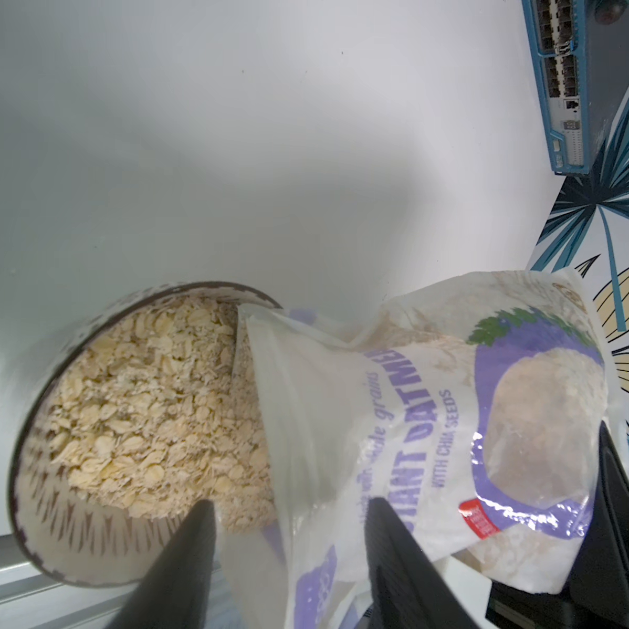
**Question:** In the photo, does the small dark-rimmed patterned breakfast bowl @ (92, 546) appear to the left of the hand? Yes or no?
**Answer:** Yes.

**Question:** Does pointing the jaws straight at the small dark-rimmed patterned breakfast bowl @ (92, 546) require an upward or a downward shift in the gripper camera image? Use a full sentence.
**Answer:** Pointing the TCP at the small dark-rimmed patterned breakfast bowl @ (92, 546) means moving it in the image down.

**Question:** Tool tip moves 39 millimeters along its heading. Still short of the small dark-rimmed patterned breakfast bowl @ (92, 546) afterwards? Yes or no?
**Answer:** No.

